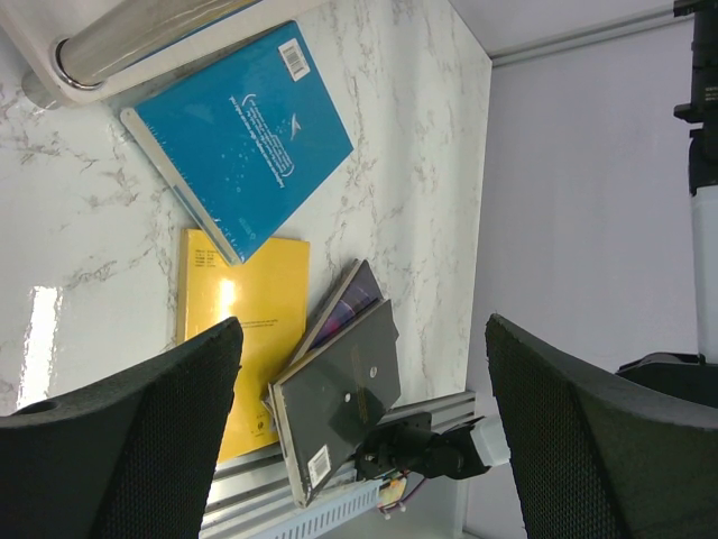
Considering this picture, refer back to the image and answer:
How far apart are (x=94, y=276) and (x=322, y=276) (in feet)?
0.836

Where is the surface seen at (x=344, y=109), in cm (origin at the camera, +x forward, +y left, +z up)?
(55.5, 2.6, 20.4)

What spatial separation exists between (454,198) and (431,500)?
548 millimetres

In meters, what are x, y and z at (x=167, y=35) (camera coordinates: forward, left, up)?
(0.203, 0.092, 0.110)

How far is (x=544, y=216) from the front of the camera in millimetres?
876

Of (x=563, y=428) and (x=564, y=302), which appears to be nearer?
(x=563, y=428)

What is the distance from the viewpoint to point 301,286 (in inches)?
19.09

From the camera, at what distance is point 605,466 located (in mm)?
73

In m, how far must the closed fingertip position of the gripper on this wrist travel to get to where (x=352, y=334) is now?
0.362

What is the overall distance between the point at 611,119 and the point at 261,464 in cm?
83.6

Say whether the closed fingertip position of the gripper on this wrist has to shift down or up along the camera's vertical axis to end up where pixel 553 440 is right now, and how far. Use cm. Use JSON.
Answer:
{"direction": "down", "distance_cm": 1.8}

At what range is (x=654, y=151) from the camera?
30.55 inches

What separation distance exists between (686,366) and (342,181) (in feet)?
1.386

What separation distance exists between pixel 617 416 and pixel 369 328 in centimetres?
47.3

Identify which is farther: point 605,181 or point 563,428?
point 605,181

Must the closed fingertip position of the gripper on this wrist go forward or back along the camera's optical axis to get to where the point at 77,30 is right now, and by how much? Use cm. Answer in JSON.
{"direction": "forward", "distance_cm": 10.9}

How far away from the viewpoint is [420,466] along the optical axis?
60.9 centimetres

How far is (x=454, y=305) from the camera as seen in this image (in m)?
0.831

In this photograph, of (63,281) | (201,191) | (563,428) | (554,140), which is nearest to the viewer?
(563,428)

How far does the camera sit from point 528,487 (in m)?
0.108

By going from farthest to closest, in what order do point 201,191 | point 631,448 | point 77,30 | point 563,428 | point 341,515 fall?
point 341,515, point 201,191, point 77,30, point 563,428, point 631,448

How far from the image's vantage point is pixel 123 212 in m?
0.346

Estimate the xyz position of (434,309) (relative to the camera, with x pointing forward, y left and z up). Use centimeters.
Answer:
(76.8, -12.1, -6.7)

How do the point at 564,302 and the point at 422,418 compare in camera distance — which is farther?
the point at 564,302

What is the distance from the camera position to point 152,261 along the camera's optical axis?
0.365m

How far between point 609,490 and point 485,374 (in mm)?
882

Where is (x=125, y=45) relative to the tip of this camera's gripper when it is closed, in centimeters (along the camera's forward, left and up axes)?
(6.9, 11.9, 13.2)
